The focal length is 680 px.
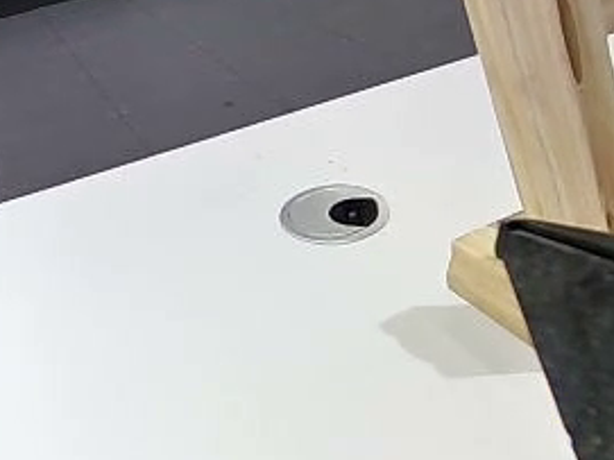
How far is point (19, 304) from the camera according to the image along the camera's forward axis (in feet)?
1.23

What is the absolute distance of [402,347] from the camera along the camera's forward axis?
318 millimetres

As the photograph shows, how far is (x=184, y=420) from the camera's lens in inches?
11.42

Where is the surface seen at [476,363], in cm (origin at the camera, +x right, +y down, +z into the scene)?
(7.1, 5.7, 30.5)

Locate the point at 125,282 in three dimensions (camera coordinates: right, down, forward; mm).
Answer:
(-105, 30, 386)

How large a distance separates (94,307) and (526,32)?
255mm

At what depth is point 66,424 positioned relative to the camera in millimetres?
293

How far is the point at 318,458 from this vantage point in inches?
10.53

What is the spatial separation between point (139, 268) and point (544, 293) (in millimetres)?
332

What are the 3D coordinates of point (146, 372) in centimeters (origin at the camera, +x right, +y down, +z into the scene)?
(-7.7, 6.8, 31.9)

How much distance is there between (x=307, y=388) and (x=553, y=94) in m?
0.15

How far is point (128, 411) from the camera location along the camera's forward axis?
11.69 inches

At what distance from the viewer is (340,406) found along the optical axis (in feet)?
0.95

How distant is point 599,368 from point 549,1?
6.71 inches

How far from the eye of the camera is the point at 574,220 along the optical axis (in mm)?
258

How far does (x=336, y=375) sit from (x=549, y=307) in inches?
8.87

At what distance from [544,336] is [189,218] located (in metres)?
0.36

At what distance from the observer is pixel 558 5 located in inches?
8.88
